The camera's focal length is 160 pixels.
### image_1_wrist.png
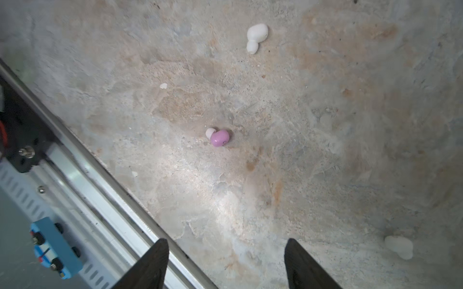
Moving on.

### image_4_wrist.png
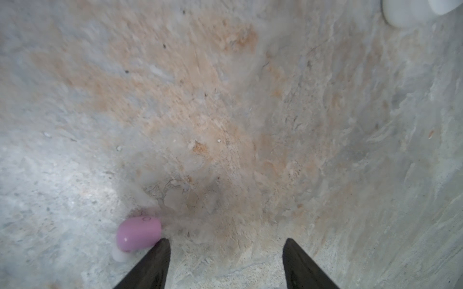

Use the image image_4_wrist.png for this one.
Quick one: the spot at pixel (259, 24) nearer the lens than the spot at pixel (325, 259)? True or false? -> true
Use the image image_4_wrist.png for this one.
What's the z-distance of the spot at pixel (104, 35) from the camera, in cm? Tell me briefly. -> Maybe 7.2 cm.
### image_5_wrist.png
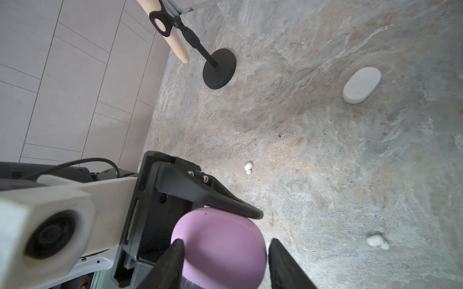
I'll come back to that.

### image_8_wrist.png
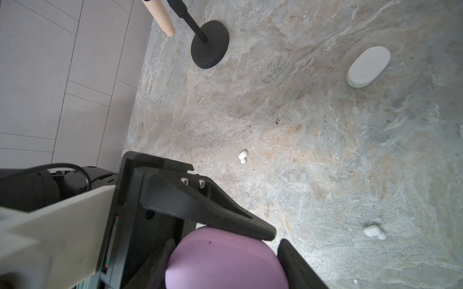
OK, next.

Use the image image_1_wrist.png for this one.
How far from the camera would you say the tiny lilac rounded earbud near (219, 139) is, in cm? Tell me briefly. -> Close to 18.0 cm.
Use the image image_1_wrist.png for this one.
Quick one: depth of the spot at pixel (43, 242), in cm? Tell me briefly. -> 20.6 cm from the camera.
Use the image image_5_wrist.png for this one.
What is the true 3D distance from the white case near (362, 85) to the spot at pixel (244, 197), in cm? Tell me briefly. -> Just about 31.6 cm.
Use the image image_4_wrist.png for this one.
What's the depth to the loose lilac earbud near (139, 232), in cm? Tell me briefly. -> Looks like 8.5 cm.
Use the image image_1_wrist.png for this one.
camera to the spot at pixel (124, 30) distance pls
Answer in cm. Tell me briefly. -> 20.0 cm from the camera.
